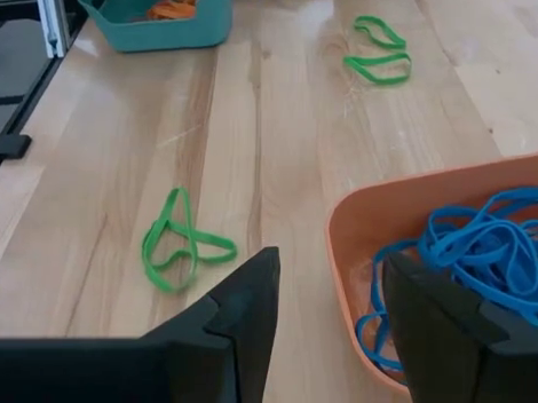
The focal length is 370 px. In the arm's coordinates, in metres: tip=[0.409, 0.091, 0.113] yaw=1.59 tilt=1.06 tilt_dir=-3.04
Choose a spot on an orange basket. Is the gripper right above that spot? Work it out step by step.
Orange basket: at (382, 220)
Where the gripper would land: (345, 337)
Offset right in the picture ~ 0.025 m
Offset up in the picture ~ 0.075 m
Picture right, in the arm's axes = (cos(yaw), sin(yaw)) = (cos(1.59), sin(1.59)) = (-0.019, 1.000)
Picture up, in the arm's axes = (-sin(yaw), cos(yaw)) = (-1.000, -0.019)
Move = offset right * picture right + offset up * picture up = 0.025 * (-0.019, 1.000) + 0.075 * (-1.000, -0.019) = (-0.075, 0.024) m
New position = tip + move = (0.409, 0.091) + (-0.075, 0.024) = (0.334, 0.115) m
Length of the move = sqrt((-0.075)**2 + 0.024**2) = 0.079 m
Lined up (within 0.02 m)? 0.079 >= 0.02, so no
